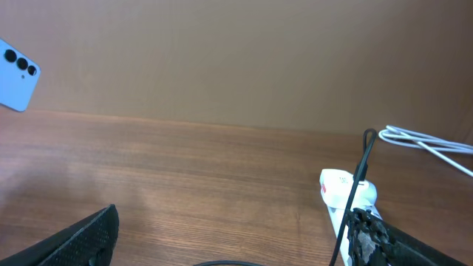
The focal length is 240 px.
In this image, the phone sits on the gripper's left.
Ignoring sideways offset, the phone is ahead of the fingertips along the tool axis by 0.225 m.
Per the wrist feed, pointing the jaws at the phone needs a move up.
